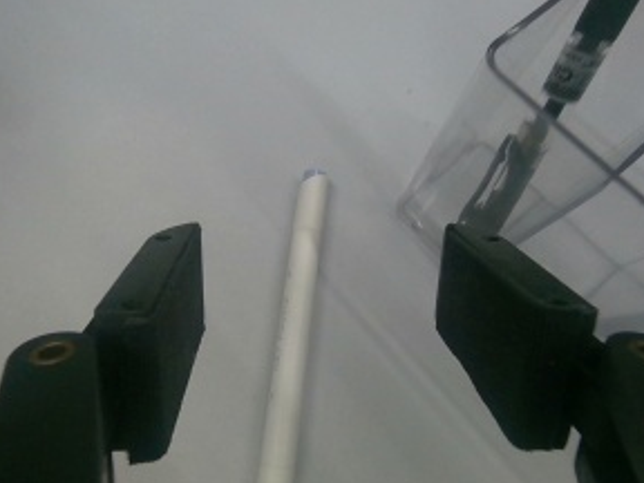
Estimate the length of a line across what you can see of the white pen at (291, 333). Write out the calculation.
True span ≈ 1.4 cm
Edge pixels: (277, 331), (312, 336)
Span in the image = √((312 - 277)² + (336 - 331)²) = 35 px
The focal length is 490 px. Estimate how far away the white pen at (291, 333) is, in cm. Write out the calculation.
Depth = focal length · true span / span in the image = 490 · 1.4 / 35 = 19.6 cm
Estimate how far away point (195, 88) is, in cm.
23.9
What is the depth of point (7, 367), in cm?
6.3
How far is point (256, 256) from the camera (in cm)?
21.1
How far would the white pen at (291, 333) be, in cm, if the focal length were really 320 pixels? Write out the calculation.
Depth = focal length · true span / span in the image = 320 · 1.4 / 35 = 12.8 cm
